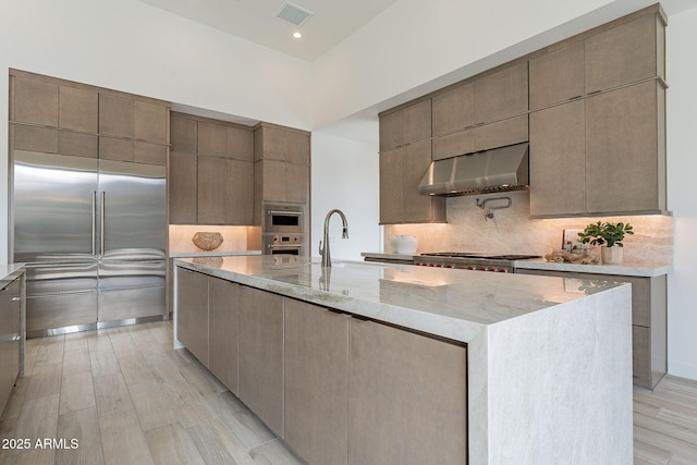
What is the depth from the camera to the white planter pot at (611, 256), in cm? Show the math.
Edges: (600, 254), (622, 254)
Physical span parallel to the image plane ≈ 17.5 cm
Apparent span = 622 − 600 = 22 px
Focal length ≈ 360 px
Distance = focal length × physical span ÷ apparent span = 360 × 17.5 ÷ 22 = 286.4 cm
